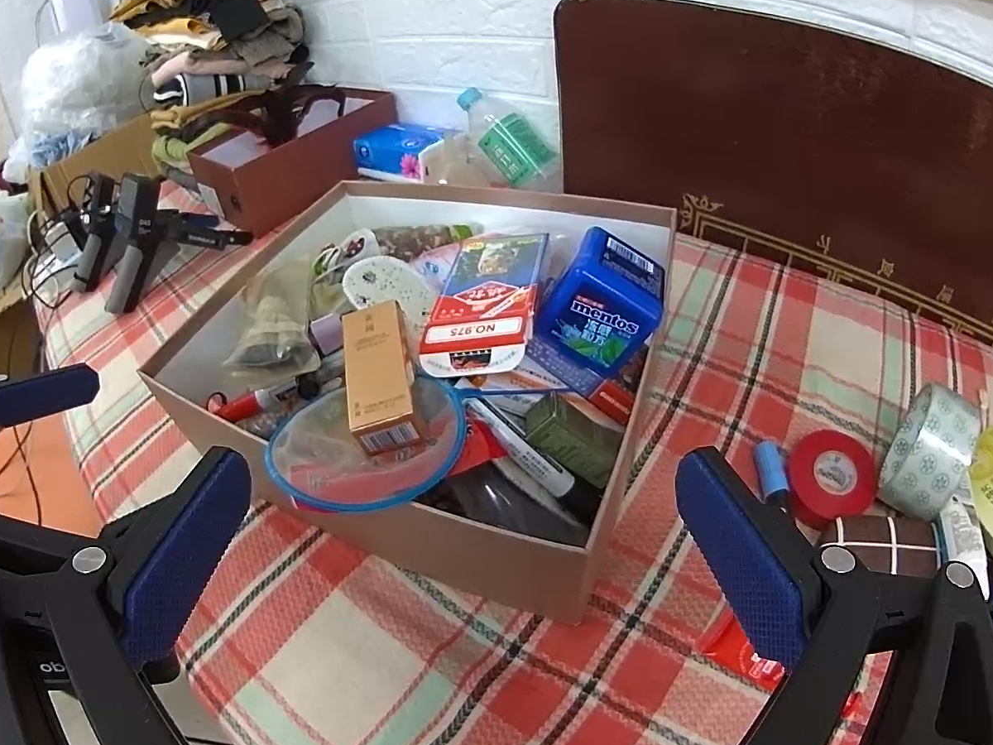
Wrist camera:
(1) For reaching the red tape roll, does the plaid cloth at (369,686) go up or down in the picture?
Solution: up
(2) Which direction, right or left, would a robot push the blue box at (603,305) to get it to the plaid cloth at (369,686)?
Solution: left
(3) Is the plaid cloth at (369,686) to the left or right of the red tape roll in the image?
Solution: left
(4) Would a 8.4 centimetres gap between the fingers be wide enough for the blue box at (603,305)? Answer yes or no.
Solution: yes
(5) Looking from the plaid cloth at (369,686) in the image, is the blue box at (603,305) up or down?
Solution: up
